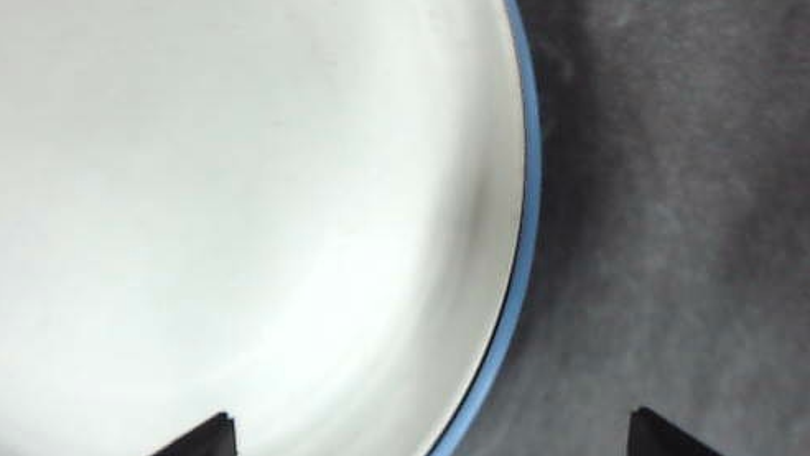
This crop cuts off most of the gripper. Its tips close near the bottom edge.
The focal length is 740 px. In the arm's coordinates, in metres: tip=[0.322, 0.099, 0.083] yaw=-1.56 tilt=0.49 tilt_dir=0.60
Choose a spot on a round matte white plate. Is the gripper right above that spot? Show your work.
Round matte white plate: pixel (213, 165)
Going straight down, the gripper lands at: (473, 408)
Gap right in the image ≈ -0.067 m
Gap up in the image ≈ 0.054 m
Image right, in the arm's axes = (cos(yaw), sin(yaw)) = (cos(-1.56), sin(-1.56)) = (0.011, -1.000)
Image up, in the arm's axes = (-sin(yaw), cos(yaw)) = (1.000, 0.011)
Move = gap right × image right + gap up × image up = -0.067 × (0.011, -1.000) + 0.054 × (1.000, 0.011) = (0.053, 0.068) m
New position = tip + move = (0.322, 0.099) + (0.053, 0.068) = (0.375, 0.167) m
Length of the move = √(0.053² + 0.068²) = 0.086 m
Lined up (within 0.02 m)? 0.086 ≥ 0.02, so no
